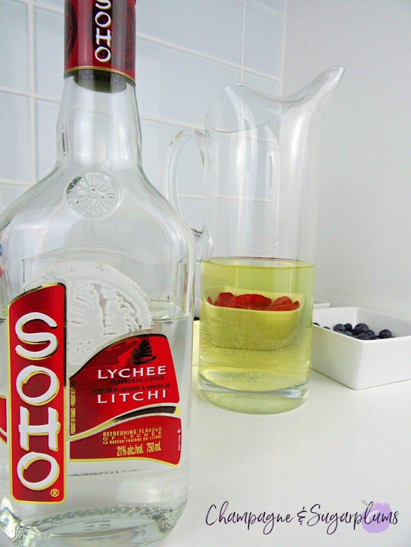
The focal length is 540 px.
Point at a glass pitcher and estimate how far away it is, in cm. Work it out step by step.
Position in the image: (257, 244)
Endpoints: (251, 411), (263, 94)
Apparent size = √((263 - 251)² + (411 - 94)²) = 317 px
Actual size ≈ 24.5 cm
Depth = focal length × actual size / apparent size = 540 × 24.5 / 317 = 41.7 cm
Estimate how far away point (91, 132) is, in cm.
28.7
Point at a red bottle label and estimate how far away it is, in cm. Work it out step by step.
Position in the image: (37, 395)
Endpoints: (37, 502), (38, 289)
Apparent size = √((38 - 37)² + (502 - 289)²) = 213 px
Actual size ≈ 10.7 cm
Depth = focal length × actual size / apparent size = 540 × 10.7 / 213 = 27.1 cm
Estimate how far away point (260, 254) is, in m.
0.420
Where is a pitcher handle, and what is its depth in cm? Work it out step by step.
Position in the image: (173, 182)
Endpoints: (177, 133), (199, 261)
Apparent size = √((199 - 177)² + (261 - 133)²) = 130 px
Actual size ≈ 10.3 cm
Depth = focal length × actual size / apparent size = 540 × 10.3 / 130 = 42.8 cm
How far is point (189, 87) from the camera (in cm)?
62.5
